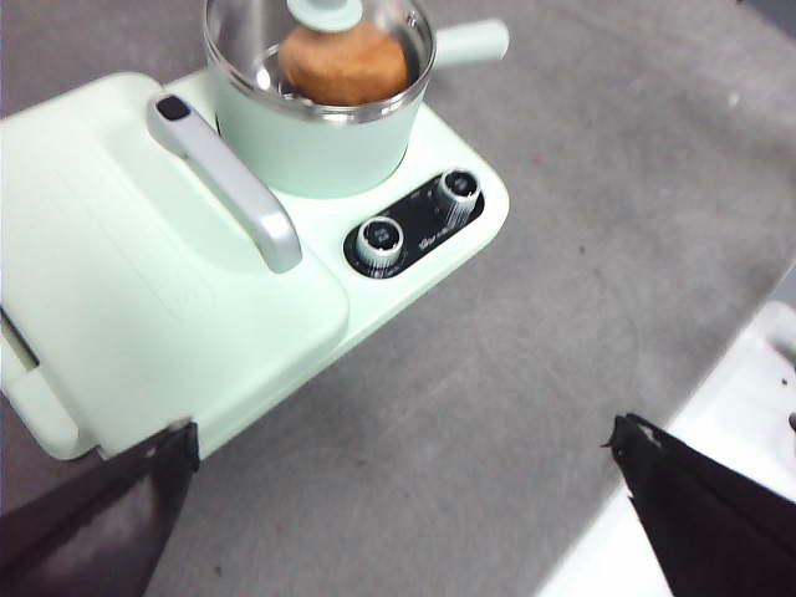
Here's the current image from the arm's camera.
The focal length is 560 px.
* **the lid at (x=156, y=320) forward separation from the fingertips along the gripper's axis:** 206 mm.
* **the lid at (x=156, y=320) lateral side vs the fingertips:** Left.
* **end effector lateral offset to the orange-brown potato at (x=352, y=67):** 40 mm left.
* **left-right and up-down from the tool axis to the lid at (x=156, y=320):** 150 mm left, 59 mm down.
